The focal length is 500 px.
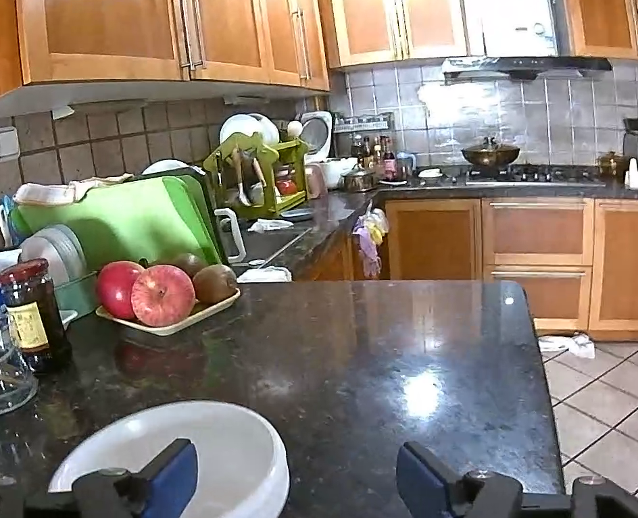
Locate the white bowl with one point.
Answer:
[234,485]

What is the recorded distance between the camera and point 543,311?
2.530 meters

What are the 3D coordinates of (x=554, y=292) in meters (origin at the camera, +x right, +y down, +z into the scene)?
(1.258, 0.149, 2.480)

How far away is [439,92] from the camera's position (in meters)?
2.943

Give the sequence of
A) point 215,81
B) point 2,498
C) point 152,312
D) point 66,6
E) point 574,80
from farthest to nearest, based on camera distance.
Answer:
point 574,80 → point 215,81 → point 66,6 → point 152,312 → point 2,498

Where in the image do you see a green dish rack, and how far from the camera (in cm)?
[127,221], 78.3 cm

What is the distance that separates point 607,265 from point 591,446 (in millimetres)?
1065

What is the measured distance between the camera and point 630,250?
7.460 ft

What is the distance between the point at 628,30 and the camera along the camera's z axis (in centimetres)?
216.1

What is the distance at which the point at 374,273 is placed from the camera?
6.934 feet

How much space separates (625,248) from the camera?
7.486 ft

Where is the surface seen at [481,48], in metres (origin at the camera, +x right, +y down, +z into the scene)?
(0.891, -1.182, 2.515)

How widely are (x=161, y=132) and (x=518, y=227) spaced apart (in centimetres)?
175.7

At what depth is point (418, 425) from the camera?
0.363 m

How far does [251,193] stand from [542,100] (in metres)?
1.896

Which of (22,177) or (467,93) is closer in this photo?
(22,177)

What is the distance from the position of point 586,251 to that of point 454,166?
983 millimetres

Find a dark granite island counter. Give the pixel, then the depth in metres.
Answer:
(357, 356), 0.484 metres

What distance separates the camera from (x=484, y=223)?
2494mm

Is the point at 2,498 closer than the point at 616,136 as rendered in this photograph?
Yes
